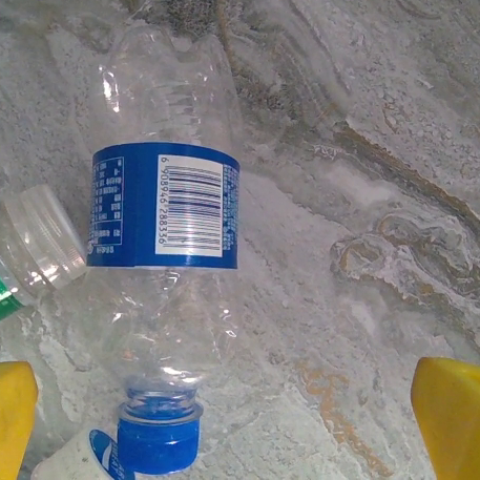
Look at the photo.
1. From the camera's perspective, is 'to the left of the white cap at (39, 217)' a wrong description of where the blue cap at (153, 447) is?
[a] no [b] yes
b
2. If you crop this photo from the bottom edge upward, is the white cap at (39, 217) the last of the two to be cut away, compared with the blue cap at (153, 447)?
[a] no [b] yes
b
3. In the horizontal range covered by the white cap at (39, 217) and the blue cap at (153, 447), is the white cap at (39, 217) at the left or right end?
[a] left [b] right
a
